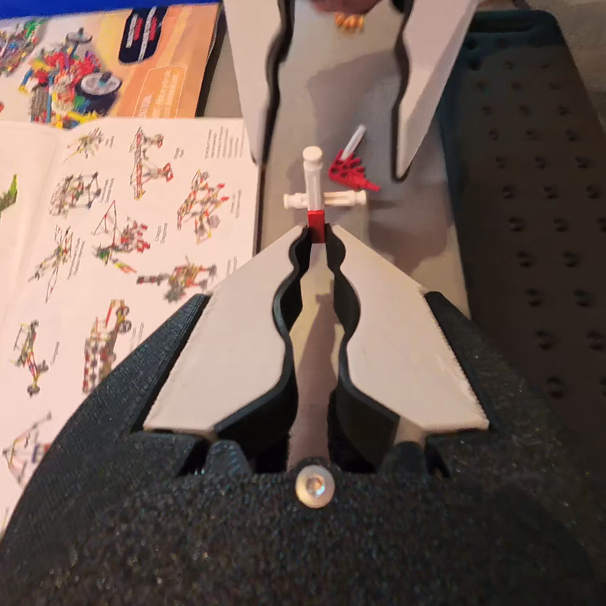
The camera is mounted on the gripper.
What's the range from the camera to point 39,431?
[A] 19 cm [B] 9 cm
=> A
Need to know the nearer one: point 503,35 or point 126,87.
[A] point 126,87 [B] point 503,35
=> B
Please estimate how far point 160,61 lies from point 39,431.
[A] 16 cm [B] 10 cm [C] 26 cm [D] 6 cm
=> C
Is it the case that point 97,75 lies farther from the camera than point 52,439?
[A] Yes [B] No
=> A
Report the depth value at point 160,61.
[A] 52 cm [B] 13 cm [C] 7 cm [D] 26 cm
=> D
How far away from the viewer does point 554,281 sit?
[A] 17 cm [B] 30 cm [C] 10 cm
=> A
